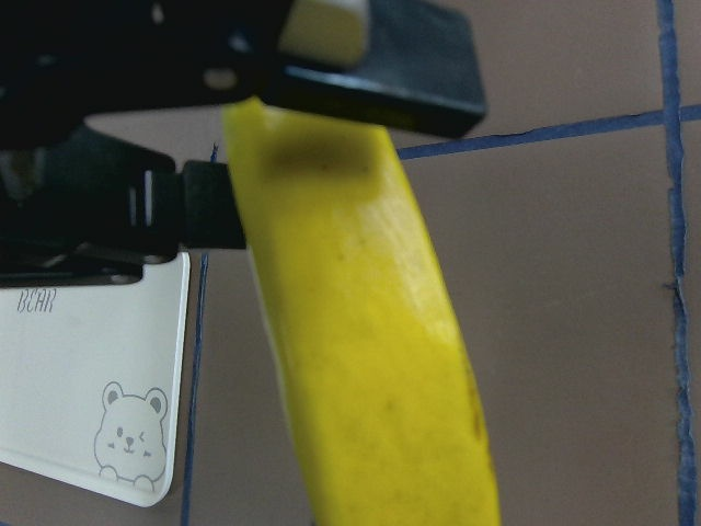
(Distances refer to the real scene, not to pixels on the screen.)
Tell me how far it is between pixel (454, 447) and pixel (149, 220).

Roughly 0.109 metres.

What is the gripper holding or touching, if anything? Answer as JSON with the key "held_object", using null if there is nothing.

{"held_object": "banana"}

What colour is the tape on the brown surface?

The tape is blue.

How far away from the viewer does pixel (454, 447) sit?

Roughly 0.116 metres.

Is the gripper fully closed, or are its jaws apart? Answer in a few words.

Jaws apart, closed around an object.

